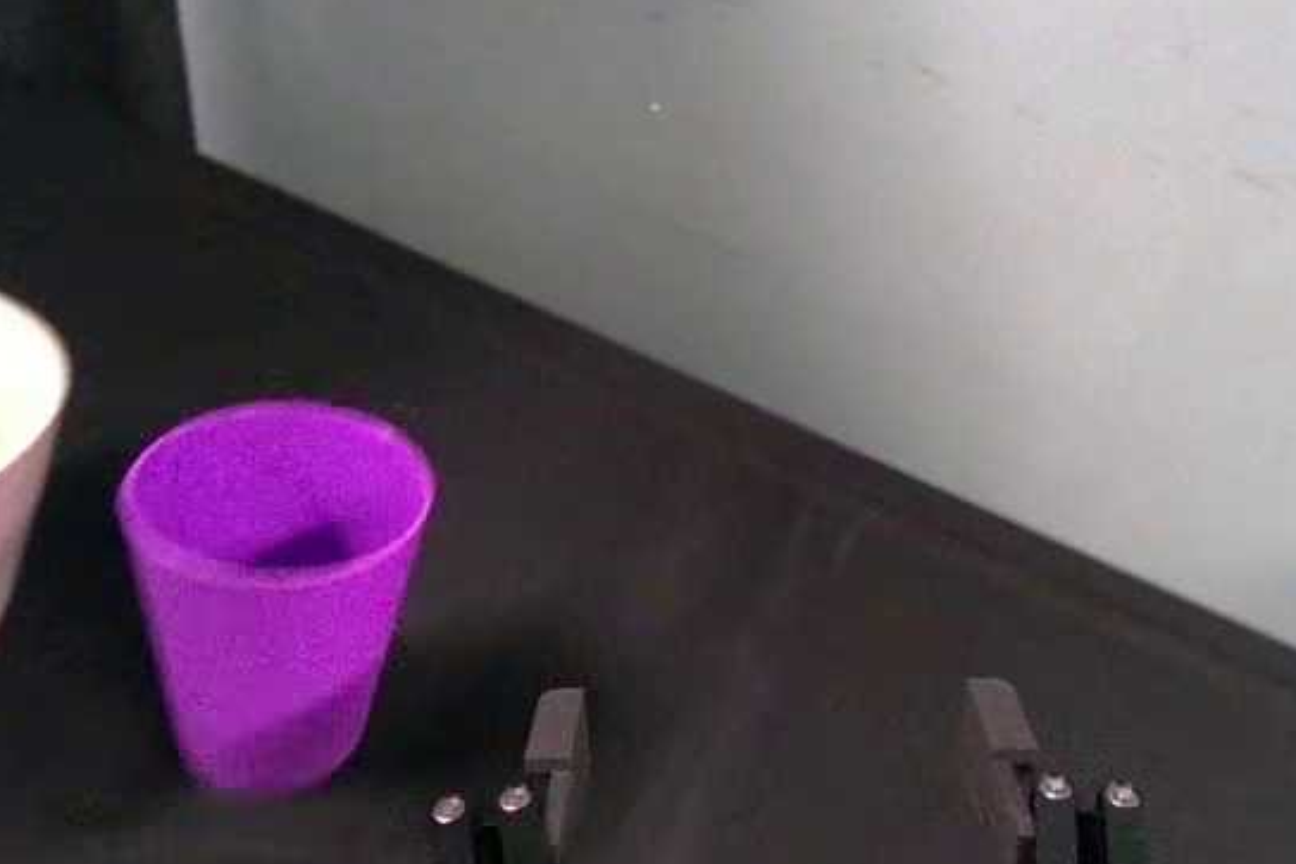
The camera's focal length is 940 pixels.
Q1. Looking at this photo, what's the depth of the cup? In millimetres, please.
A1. 184

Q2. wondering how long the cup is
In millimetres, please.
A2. 96

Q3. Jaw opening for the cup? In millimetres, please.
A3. 58

